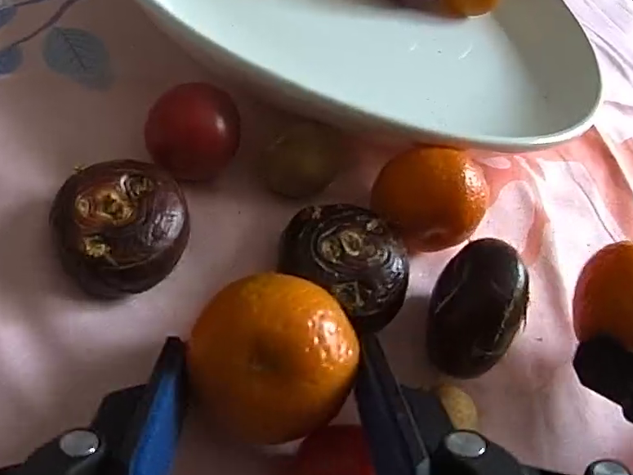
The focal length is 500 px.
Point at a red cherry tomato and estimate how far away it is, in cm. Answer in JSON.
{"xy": [194, 124], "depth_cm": 14.7}
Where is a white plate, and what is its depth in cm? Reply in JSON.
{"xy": [303, 24], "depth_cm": 21.1}
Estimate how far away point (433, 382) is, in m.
0.139
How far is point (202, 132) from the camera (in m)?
0.148
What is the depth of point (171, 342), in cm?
11.5
